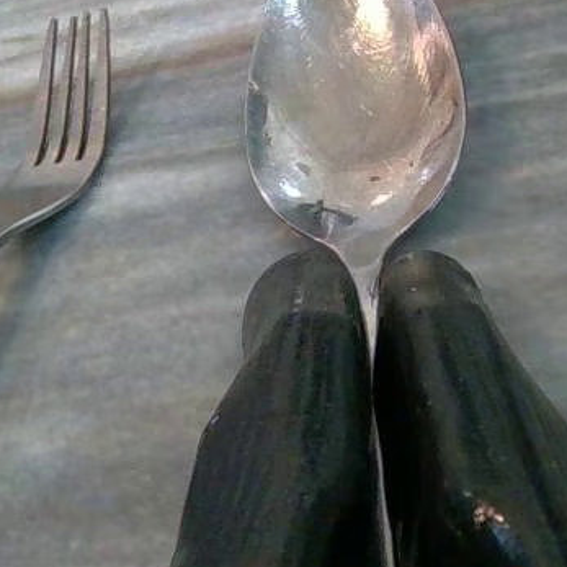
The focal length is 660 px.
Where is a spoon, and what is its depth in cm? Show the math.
Pixel: (355, 89)
Edges: (245, 127), (461, 144)
Size in the image = √((461 - 245)² + (144 - 127)²) = 217 px
True size ≈ 4.4 cm
Distance from the camera = focal length · true size / size in the image = 660 · 4.4 / 217 = 13.4 cm
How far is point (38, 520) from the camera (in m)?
0.10
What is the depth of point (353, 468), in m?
0.06
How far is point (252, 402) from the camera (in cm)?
6.5
